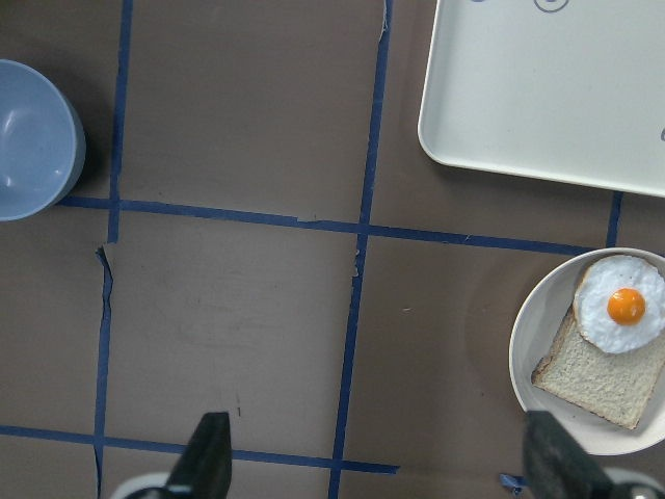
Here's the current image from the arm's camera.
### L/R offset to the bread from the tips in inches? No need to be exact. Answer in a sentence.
That's 10 inches to the right.

